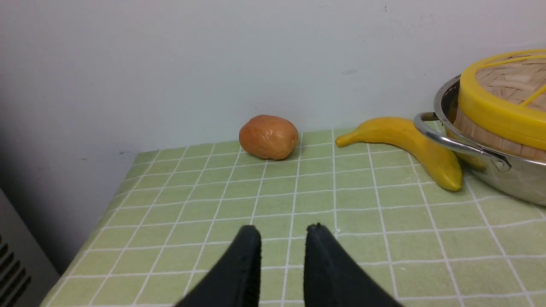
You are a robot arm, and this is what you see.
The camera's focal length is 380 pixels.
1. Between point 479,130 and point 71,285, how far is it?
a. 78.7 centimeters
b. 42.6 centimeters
b. 42.6 centimeters
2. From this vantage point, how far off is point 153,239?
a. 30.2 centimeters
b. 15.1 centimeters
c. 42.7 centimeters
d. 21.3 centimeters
c. 42.7 centimeters
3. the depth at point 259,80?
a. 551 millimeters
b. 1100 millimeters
a. 551 millimeters
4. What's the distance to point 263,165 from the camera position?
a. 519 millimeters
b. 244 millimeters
a. 519 millimeters
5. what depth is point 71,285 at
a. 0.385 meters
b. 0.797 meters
a. 0.385 meters
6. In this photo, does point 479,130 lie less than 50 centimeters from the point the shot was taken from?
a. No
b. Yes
b. Yes
